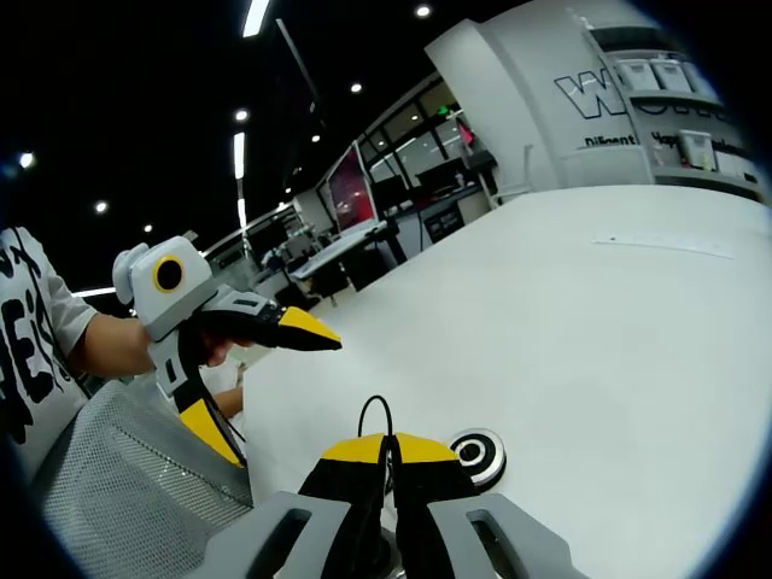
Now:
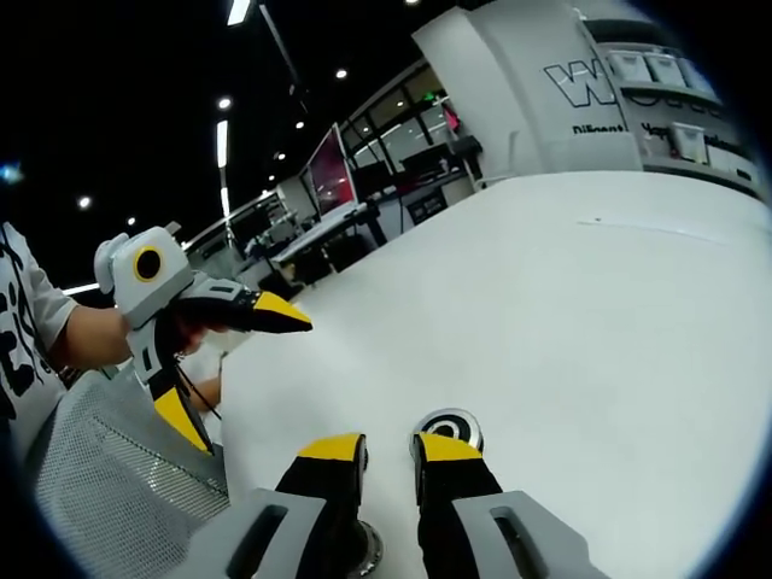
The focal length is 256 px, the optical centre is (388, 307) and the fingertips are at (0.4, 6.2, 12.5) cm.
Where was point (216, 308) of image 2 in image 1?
[240, 321]
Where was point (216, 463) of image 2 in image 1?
[240, 474]
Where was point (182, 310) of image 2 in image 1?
[205, 322]
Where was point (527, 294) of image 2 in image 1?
[545, 316]
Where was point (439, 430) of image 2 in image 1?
[467, 448]
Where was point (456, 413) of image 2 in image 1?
[482, 432]
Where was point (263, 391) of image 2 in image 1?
[288, 405]
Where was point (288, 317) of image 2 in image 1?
[316, 335]
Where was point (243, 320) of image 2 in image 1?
[268, 335]
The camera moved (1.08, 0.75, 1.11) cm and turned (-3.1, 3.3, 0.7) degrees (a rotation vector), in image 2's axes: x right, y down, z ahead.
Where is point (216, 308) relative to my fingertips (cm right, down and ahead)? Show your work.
Same point in image 1: (240, 321)
Lens distortion: too large to triangulate
Depth by eye ≈ 17.2 cm
Right of the camera ≈ -13.8 cm
Down from the camera ≈ 0.0 cm
Offset = (right, down, depth) - fingertips = (-13.8, 0.0, 17.2) - (0.4, 6.2, 12.5) = (-14.2, -6.2, 4.7) cm
Would closing now pinch that exact spot? no
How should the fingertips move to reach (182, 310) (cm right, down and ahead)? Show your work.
Same point in image 1: (205, 322)
Lens distortion: too large to triangulate
Depth by eye ≈ 17.2 cm
Right of the camera ≈ -18.2 cm
Down from the camera ≈ 0.3 cm
Offset = (right, down, depth) - fingertips = (-18.2, 0.3, 17.2) - (0.4, 6.2, 12.5) = (-18.6, -5.9, 4.7) cm
Would closing now pinch that exact spot? no
